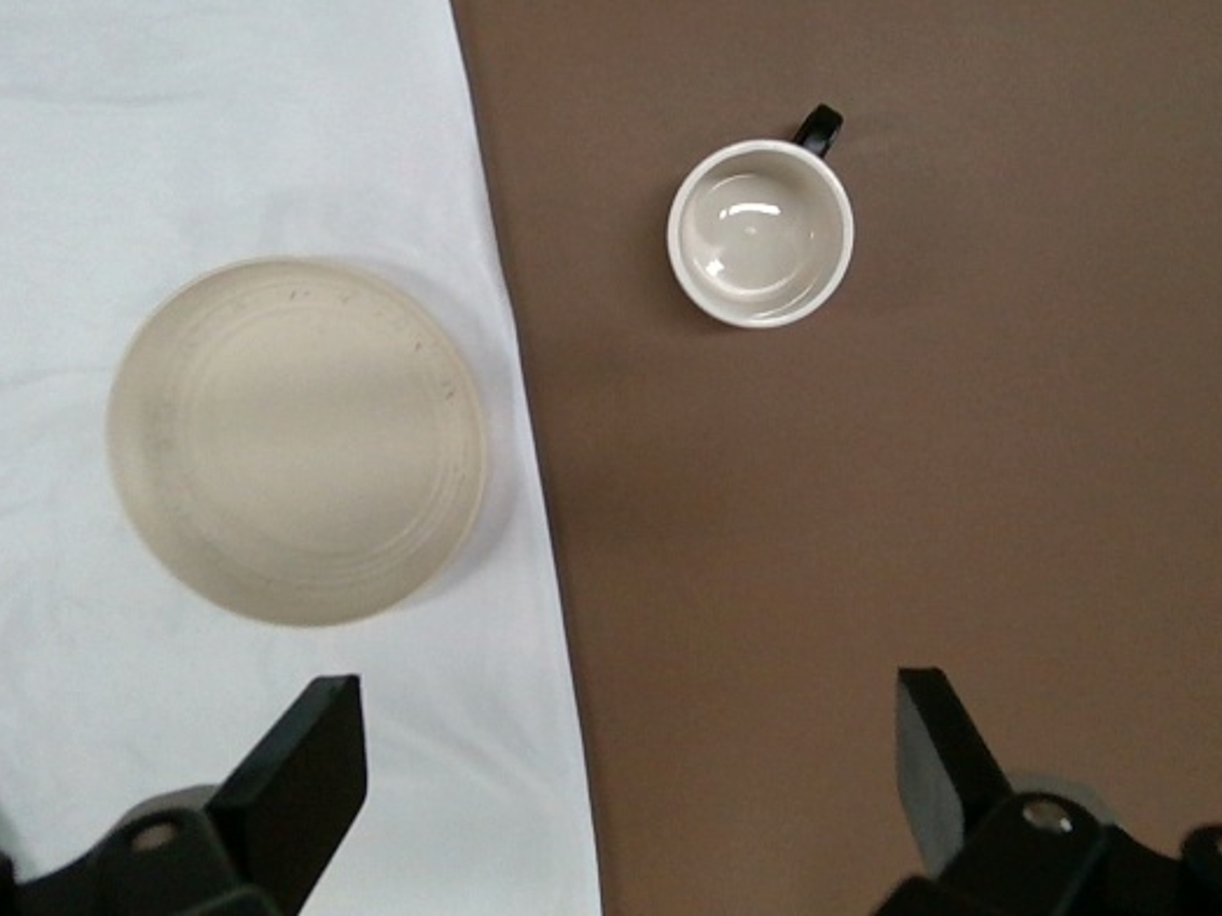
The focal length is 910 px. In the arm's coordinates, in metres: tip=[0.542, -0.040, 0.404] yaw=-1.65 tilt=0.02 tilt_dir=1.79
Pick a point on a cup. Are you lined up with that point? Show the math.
Cup: pixel (760, 216)
Where the gripper would land: (682, 375)
Error right in the image ≈ 0.050 m
Error up in the image ≈ 0.096 m
Image right, in the arm's axes = (cos(yaw), sin(yaw)) = (cos(-1.65), sin(-1.65)) = (-0.079, -0.997)
Image up, in the arm's axes = (-sin(yaw), cos(yaw)) = (0.997, -0.079)
Move = error right · image right + error up · image up = 0.050 · (-0.079, -0.997) + 0.096 · (0.997, -0.079) = (0.092, -0.057) m
Target = tip + move = (0.542, -0.040) + (0.092, -0.057) = (0.634, -0.097) m
Length of the move = √(0.092² + (-0.057)²) = 0.108 m
Lined up (within 0.02 m)? 0.108 ≥ 0.02, so no
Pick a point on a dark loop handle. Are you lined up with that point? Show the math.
Dark loop handle: pixel (816, 134)
Where the gripper would land: (682, 375)
Error right in the image ≈ 0.079 m
Error up in the image ≈ 0.141 m
Image right, in the arm's axes = (cos(yaw), sin(yaw)) = (cos(-1.65), sin(-1.65)) = (-0.079, -0.997)
Image up, in the arm's axes = (-sin(yaw), cos(yaw)) = (0.997, -0.079)
Move = error right · image right + error up · image up = 0.079 · (-0.079, -0.997) + 0.141 · (0.997, -0.079) = (0.134, -0.090) m
Target = tip + move = (0.542, -0.040) + (0.134, -0.090) = (0.676, -0.130) m
Length of the move = √(0.134² + (-0.090)²) = 0.161 m
Lined up (within 0.02 m)? 0.161 ≥ 0.02, so no
